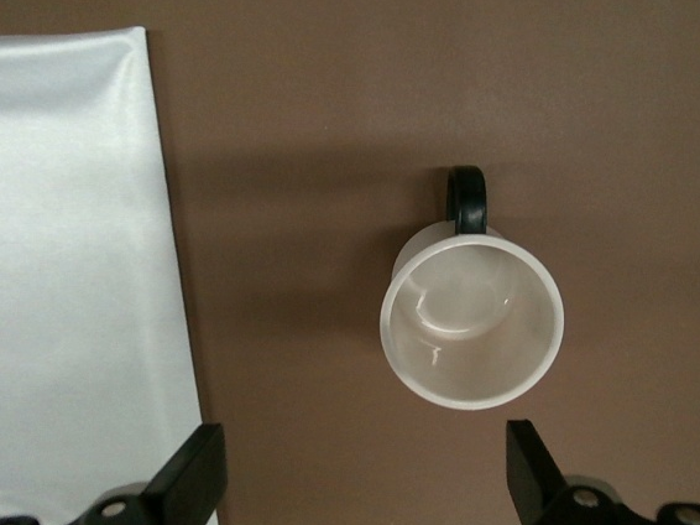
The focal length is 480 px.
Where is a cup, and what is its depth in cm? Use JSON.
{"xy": [471, 317], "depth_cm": 33.1}
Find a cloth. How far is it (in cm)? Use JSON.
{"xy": [100, 394], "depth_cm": 35.6}
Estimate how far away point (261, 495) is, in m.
0.375
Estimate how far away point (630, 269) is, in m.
0.328
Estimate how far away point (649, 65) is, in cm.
29.8
